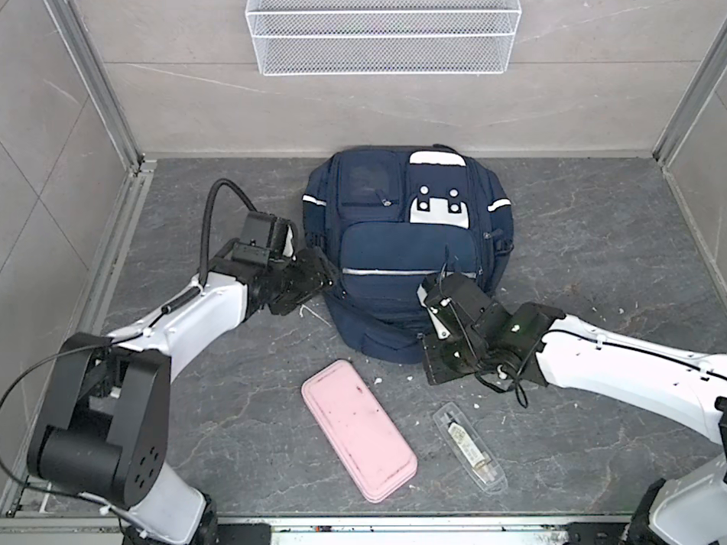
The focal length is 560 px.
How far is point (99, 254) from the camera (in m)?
1.132
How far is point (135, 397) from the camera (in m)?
0.457
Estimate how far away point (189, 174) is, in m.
1.212
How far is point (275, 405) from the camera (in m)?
0.885
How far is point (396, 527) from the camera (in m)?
0.782
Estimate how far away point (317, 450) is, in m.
0.841
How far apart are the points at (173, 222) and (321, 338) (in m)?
0.402
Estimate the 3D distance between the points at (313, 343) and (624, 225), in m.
0.661
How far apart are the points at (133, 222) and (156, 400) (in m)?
0.763
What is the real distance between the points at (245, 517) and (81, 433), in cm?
41.8
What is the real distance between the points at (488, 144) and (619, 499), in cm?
72.5
